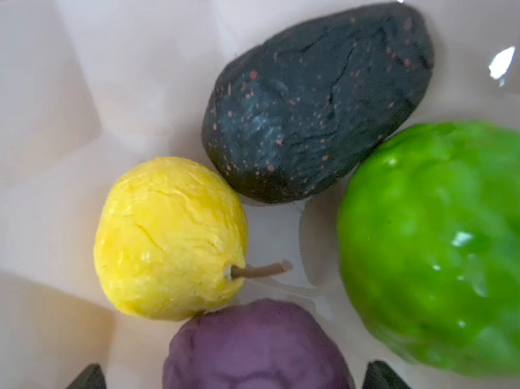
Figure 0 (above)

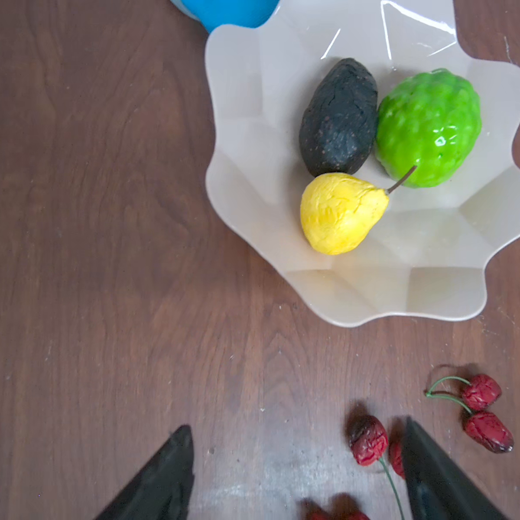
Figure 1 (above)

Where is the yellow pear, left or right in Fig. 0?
left

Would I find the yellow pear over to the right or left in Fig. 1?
right

